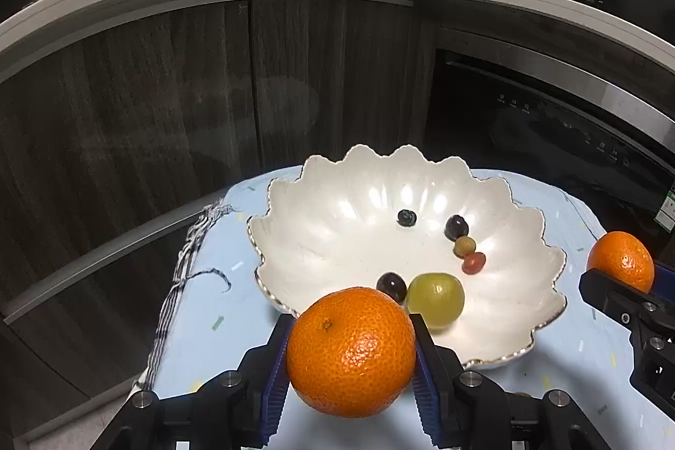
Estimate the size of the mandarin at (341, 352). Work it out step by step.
True size ≈ 4.1 cm
Opposite edges: (286, 352), (415, 352)
Size in the image = 415 − 286 = 129 px
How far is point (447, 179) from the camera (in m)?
0.351
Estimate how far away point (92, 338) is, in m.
0.414
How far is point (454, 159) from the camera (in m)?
0.349
